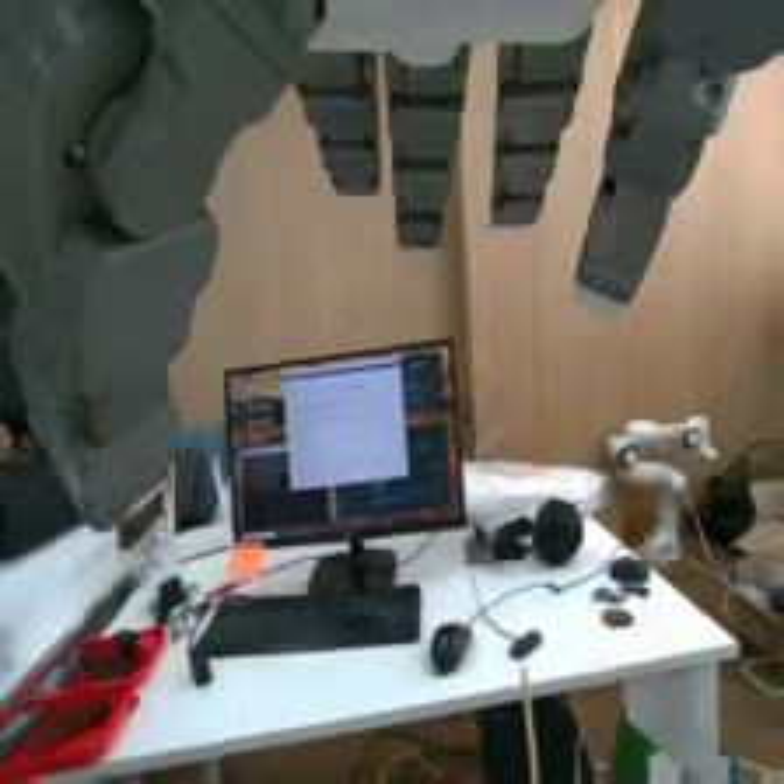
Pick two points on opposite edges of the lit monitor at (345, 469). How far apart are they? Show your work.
Physical size ≈ 53.0 cm
Opposite edges: (231, 478), (461, 461)
Apparent size = √((461 - 231)² + (478 - 461)²) = 231 px
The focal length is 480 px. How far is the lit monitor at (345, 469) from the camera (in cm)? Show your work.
Distance from the camera = focal length × physical size / apparent size = 480 × 53.0 / 231 = 110.1 cm
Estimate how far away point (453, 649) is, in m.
0.795
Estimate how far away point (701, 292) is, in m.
2.683
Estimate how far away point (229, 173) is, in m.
2.558
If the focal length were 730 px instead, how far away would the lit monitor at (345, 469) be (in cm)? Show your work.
Distance from the camera = focal length × physical size / apparent size = 730 × 53.0 / 231 = 167.5 cm
